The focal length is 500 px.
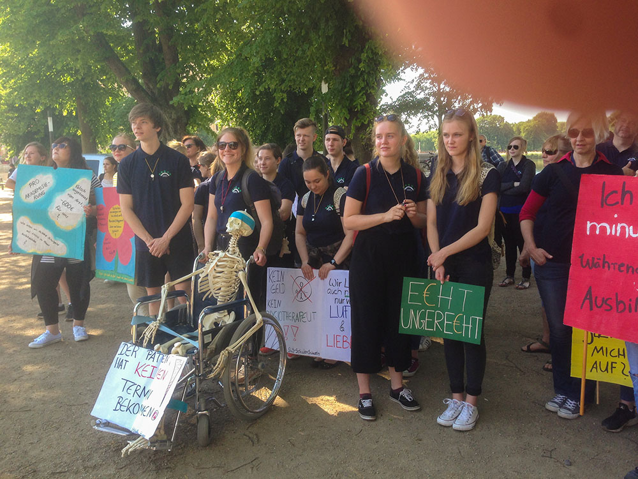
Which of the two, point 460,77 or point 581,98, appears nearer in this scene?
point 581,98

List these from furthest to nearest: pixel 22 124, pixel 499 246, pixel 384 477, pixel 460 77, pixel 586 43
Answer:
1. pixel 22 124
2. pixel 499 246
3. pixel 384 477
4. pixel 460 77
5. pixel 586 43

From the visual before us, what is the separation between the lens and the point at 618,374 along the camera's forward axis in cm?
339

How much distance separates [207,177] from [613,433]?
4948mm

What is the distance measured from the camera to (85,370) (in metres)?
4.43

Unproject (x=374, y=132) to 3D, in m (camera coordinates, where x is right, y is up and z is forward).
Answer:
(0.39, 0.76, 3.53)

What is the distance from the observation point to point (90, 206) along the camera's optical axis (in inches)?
200

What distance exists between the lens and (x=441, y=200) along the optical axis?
3295 mm

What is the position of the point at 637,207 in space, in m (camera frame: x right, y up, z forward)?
(1.84, 0.18, 2.88)

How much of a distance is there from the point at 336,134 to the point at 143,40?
457 inches

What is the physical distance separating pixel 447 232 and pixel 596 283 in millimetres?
942

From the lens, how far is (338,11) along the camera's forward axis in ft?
24.9

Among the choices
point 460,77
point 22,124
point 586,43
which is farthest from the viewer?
point 22,124

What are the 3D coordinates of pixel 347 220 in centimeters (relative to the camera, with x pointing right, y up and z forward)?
(20, 13, 345)

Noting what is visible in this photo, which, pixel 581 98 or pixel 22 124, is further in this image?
pixel 22 124

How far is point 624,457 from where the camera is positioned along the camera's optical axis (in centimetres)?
296

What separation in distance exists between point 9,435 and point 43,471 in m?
0.62

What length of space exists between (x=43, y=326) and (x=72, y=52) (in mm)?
11023

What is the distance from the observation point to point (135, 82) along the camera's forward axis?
1446cm

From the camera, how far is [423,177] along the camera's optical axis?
3586 millimetres

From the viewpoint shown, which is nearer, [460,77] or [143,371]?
[460,77]

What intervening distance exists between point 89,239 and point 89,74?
13.9 metres

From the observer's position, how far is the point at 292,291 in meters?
4.43
